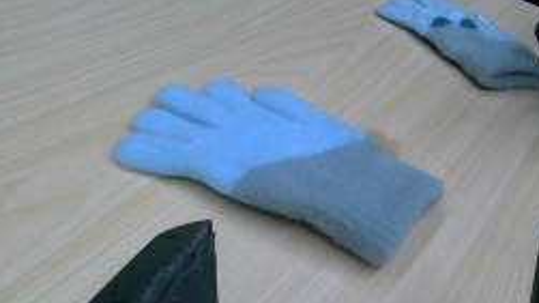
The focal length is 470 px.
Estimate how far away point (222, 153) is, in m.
0.19
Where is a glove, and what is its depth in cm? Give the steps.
Location: (256, 142)
Endpoints: (151, 107), (424, 213)
Span in the image = √((424 − 151)² + (213 − 107)²) = 293 px
Actual span ≈ 13.1 cm
Depth = focal length × actual span / span in the image = 470 × 13.1 / 293 = 21.0 cm
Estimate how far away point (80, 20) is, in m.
0.27
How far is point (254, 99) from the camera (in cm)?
22.9
